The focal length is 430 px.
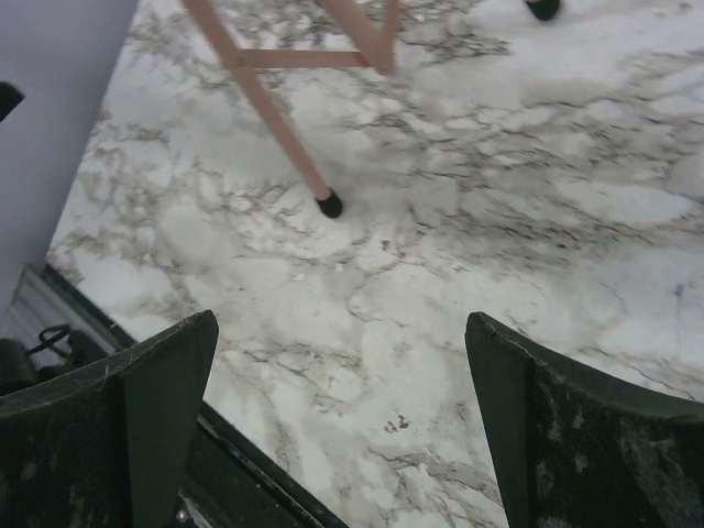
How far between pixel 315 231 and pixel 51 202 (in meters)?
0.498

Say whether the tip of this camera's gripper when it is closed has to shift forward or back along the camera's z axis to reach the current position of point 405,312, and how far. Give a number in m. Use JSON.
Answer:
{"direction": "forward", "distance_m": 0.181}

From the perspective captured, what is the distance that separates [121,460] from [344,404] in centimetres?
26.7

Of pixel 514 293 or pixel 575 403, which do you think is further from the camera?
pixel 514 293

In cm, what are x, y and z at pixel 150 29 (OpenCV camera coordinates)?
(-27.8, -32.3, 57.7)

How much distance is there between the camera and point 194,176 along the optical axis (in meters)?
0.482

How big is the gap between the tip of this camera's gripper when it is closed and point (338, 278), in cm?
21.7

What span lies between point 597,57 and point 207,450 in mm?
457

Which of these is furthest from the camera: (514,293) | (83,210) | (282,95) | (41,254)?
(41,254)

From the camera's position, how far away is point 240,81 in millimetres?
253

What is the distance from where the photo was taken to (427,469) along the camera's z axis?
0.304m

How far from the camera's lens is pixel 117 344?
50.8 centimetres

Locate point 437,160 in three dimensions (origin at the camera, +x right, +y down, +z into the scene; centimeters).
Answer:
(6.4, -8.4, 33.6)

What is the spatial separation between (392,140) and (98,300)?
42.7cm

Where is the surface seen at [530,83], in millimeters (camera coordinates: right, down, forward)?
(126, -133, 308)

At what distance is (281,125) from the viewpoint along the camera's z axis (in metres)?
0.288

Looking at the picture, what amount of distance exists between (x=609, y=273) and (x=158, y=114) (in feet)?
1.721

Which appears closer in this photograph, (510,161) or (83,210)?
(510,161)

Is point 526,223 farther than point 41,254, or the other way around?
point 41,254

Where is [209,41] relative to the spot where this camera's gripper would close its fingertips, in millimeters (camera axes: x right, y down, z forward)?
(-73, -141, 81)

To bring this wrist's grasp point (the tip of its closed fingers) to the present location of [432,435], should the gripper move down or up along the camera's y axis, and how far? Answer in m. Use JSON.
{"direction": "down", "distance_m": 0.100}

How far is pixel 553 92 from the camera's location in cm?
29.9

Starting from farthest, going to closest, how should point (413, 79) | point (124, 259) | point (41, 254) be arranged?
point (41, 254) → point (124, 259) → point (413, 79)

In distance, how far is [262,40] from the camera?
460 mm

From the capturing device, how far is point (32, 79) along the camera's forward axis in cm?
57.0

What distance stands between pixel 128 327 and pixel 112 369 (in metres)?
0.464

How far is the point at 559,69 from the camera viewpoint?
29.9 cm
